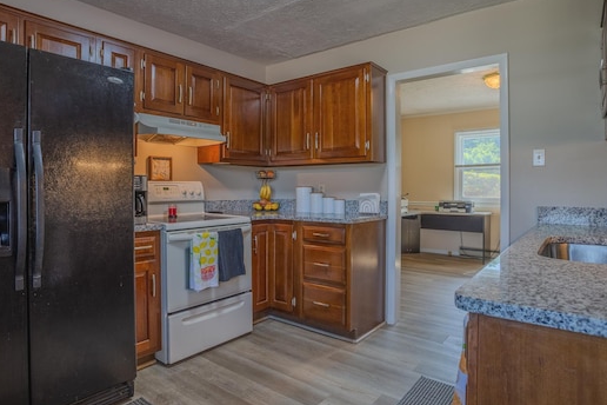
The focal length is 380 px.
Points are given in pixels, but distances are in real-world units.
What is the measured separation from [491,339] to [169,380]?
81.0 inches

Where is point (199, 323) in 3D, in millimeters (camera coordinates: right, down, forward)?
(-730, 842, 2607)

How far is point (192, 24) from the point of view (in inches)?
117

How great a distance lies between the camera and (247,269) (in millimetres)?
2999

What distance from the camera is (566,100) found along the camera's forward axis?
264cm

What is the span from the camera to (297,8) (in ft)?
9.18

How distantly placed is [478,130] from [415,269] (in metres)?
2.60

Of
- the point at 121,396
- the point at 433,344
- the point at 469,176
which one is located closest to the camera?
the point at 121,396

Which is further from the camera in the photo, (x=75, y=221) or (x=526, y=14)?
(x=526, y=14)

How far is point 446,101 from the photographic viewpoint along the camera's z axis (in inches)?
236

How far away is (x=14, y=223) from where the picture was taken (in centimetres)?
163

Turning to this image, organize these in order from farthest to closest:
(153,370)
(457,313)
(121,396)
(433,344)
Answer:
(457,313), (433,344), (153,370), (121,396)

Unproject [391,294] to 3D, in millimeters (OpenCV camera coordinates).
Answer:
(754, 806, 3384)

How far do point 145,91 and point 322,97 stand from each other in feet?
4.84

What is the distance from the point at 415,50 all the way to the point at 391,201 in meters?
1.25

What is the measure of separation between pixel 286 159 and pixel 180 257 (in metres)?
1.54

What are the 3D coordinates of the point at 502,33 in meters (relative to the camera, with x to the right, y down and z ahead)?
(1.40, -1.19, 2.87)

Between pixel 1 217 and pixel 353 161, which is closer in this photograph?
pixel 1 217

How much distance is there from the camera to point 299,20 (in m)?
3.00

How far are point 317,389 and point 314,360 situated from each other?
38cm

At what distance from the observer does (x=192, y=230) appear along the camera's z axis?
2564mm

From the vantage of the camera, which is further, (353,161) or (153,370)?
(353,161)

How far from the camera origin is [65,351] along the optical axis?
5.89 ft
